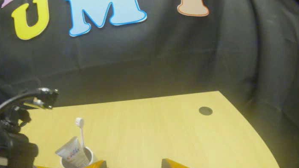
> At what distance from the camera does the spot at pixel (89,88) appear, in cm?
Seen from the camera, the spot at pixel (89,88) lies at a depth of 65.0 centimetres.
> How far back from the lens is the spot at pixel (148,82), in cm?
The spot at pixel (148,82) is at a depth of 64.6 centimetres.
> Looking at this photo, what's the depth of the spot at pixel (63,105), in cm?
From where the picture was taken, the spot at pixel (63,105) is about 67.7 centimetres away.
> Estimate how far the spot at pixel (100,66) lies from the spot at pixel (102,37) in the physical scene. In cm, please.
The distance from the spot at pixel (102,37) to the spot at pixel (100,66) is 15.3 centimetres.
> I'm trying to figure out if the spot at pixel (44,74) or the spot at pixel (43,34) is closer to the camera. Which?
Of the spot at pixel (43,34) and the spot at pixel (44,74), the one nearer the lens is the spot at pixel (43,34).
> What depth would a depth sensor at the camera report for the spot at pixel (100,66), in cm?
The picture puts the spot at pixel (100,66) at a depth of 60.7 centimetres.
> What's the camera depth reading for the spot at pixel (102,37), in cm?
The depth of the spot at pixel (102,37) is 55.6 centimetres.
